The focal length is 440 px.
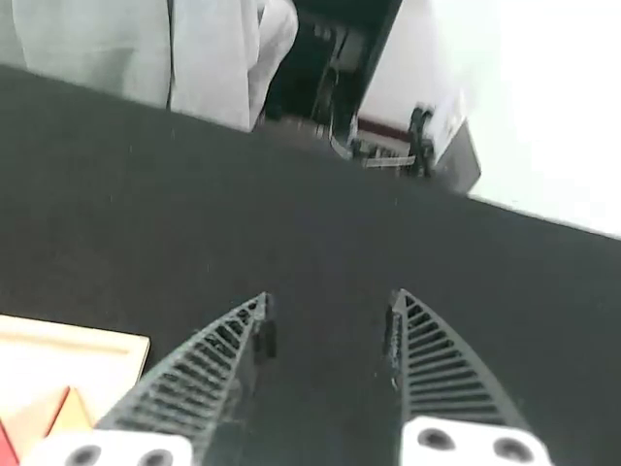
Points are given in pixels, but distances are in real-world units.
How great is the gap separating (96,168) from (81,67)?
0.24m

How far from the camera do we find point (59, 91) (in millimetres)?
418

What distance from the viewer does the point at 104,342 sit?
0.913 feet

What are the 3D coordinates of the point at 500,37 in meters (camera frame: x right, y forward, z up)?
(0.448, 1.015, 0.439)

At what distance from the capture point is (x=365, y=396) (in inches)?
11.40

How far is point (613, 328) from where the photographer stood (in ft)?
1.23

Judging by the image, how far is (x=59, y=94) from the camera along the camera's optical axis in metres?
0.41

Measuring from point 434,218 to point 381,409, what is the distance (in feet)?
0.64

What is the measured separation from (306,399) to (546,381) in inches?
7.25

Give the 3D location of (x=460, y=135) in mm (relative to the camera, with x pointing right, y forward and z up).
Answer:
(355, 1010, 213)

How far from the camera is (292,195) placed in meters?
0.39

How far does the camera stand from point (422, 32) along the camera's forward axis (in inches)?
43.31

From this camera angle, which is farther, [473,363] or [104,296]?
[104,296]

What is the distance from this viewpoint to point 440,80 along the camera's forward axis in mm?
1160

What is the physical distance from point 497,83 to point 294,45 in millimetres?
502

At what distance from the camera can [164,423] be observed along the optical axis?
8.4 cm

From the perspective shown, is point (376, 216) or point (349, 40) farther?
point (349, 40)

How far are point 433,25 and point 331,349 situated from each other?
1.00m

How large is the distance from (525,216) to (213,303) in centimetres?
32.5

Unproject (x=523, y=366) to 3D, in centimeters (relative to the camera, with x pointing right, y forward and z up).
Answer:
(16.3, 33.0, -10.3)

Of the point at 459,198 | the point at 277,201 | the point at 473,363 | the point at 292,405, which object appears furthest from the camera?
the point at 459,198

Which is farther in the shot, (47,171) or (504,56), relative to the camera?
(504,56)

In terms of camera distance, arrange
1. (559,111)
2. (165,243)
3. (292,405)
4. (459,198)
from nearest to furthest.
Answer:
(292,405) → (165,243) → (459,198) → (559,111)
